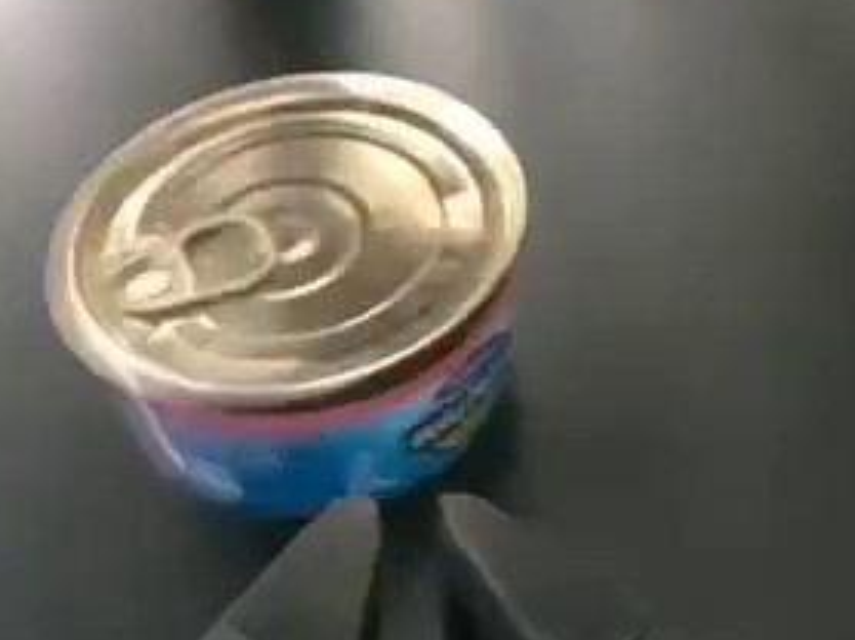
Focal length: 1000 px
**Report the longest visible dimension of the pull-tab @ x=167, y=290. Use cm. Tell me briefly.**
The maximum extent of the pull-tab @ x=167, y=290 is roughly 2.7 centimetres.

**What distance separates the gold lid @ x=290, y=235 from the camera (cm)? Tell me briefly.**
Seen from the camera, the gold lid @ x=290, y=235 lies at a depth of 17.2 centimetres.

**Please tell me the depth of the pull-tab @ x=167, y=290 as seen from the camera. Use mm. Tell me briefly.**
The camera is separated from the pull-tab @ x=167, y=290 by 168 millimetres.

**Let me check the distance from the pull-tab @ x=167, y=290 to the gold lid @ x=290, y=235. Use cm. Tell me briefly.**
The actual distance between the pull-tab @ x=167, y=290 and the gold lid @ x=290, y=235 is close to 2.3 centimetres.

